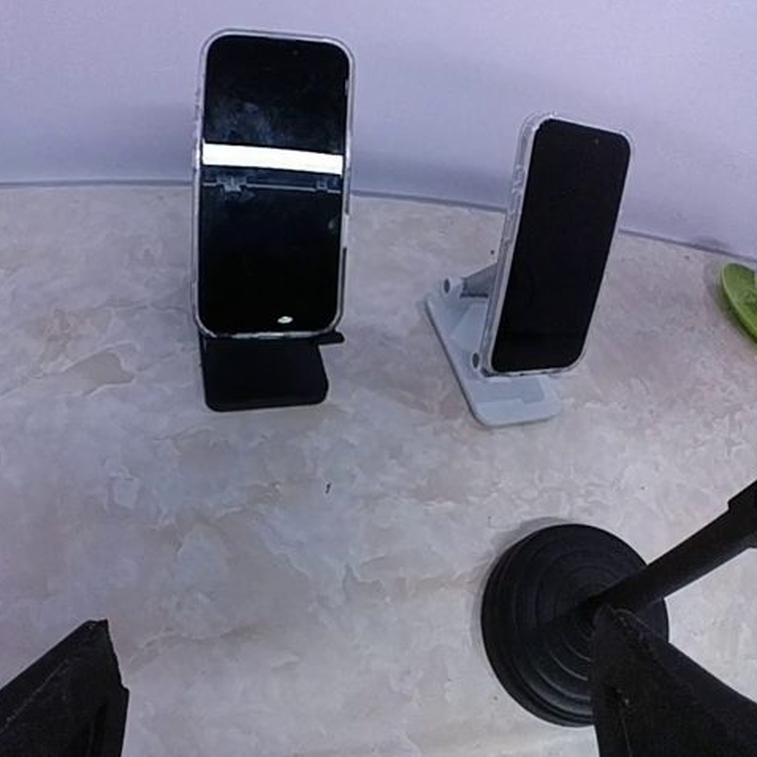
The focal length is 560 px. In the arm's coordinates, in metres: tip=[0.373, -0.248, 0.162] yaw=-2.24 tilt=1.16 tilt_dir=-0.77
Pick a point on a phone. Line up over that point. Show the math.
Phone: at (271, 187)
Going straight down, the gripper lands at: (271, 720)
Gap right in the picture: about -0.028 m
Gap up in the picture: about 0.209 m
Picture right, in the arm's axes = (cos(yaw), sin(yaw)) = (cos(-2.24), sin(-2.24)) = (-0.620, -0.784)
Picture up, in the arm's axes = (-sin(yaw), cos(yaw)) = (0.784, -0.620)
Move = gap right * picture right + gap up * picture up = -0.028 * (-0.620, -0.784) + 0.209 * (0.784, -0.620) = (0.181, -0.108) m
New position = tip + move = (0.373, -0.248) + (0.181, -0.108) = (0.554, -0.356) m
Distance to move = sqrt(0.181^2 + (-0.108)^2) = 0.211 m
Lined up before the move (within 0.02 m)? 0.211 >= 0.02, so no
